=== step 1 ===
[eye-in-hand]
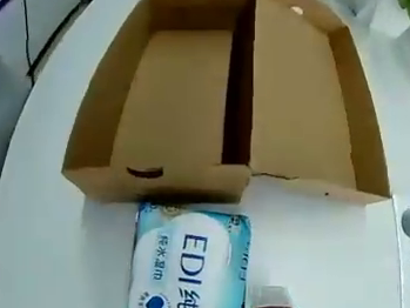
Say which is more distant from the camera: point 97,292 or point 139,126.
Point 139,126 lies farther out.

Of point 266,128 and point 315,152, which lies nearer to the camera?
Point 266,128 is in front.

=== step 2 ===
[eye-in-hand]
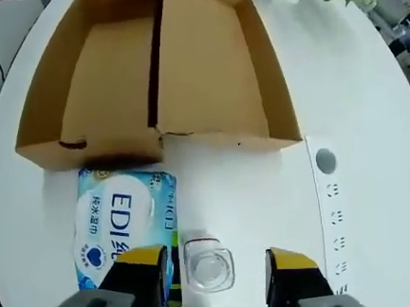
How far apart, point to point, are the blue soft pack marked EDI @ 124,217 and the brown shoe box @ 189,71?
approx 15.0 cm

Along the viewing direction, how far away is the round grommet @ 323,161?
It's roughly 26.2 cm from the lens.

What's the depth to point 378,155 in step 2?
The depth is 28.3 cm.

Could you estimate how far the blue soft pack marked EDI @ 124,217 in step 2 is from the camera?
Somewhere near 15.3 cm.

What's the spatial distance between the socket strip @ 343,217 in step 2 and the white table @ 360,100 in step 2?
It comes to 25.2 cm.

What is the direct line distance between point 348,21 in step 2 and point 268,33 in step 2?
Roughly 42.7 cm.

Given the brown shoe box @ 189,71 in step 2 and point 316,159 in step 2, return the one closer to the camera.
It looks like the brown shoe box @ 189,71 in step 2 is nearer.

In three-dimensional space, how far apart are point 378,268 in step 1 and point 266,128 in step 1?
Around 20.7 cm, point to point.

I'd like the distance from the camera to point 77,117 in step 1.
About 20.1 cm from the camera.

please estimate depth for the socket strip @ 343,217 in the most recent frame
24.0 cm.

